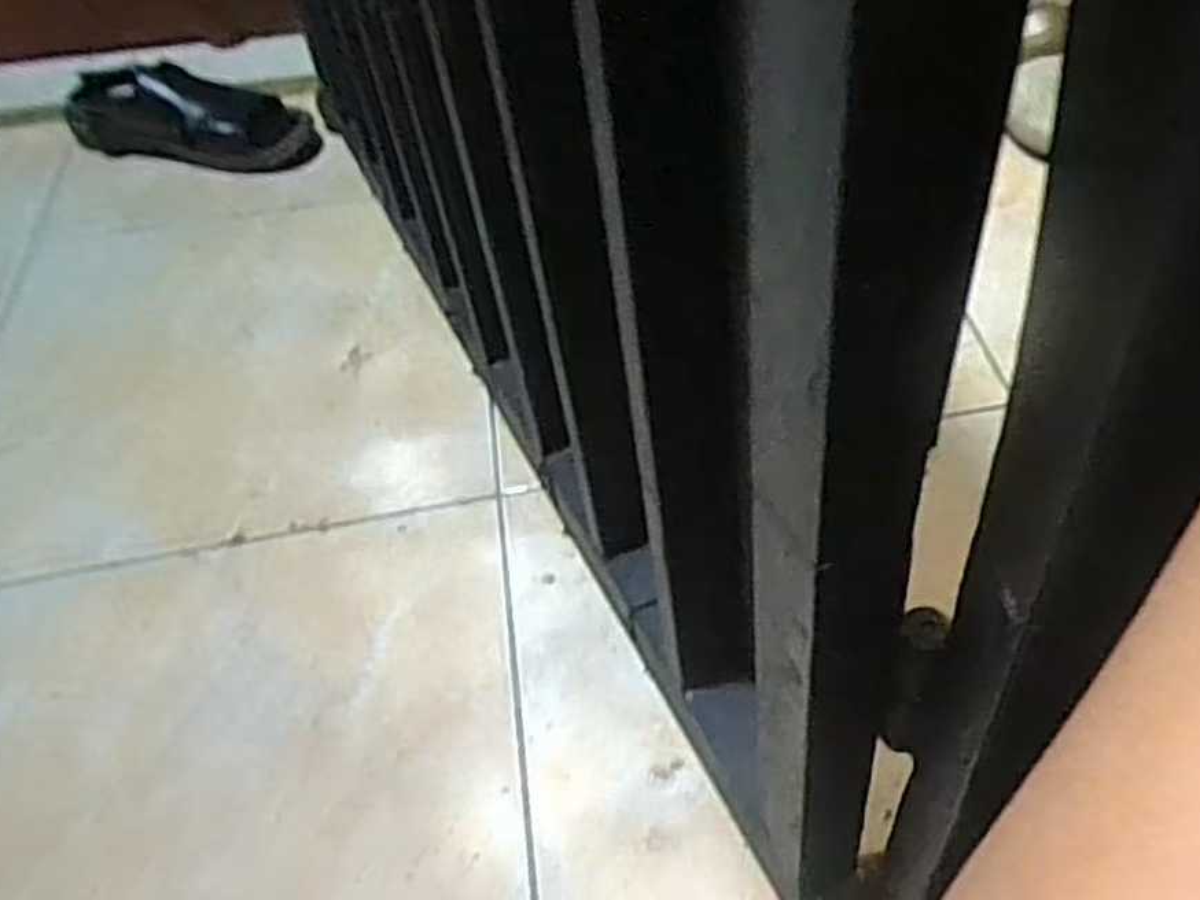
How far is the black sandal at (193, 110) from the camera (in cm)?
94.6
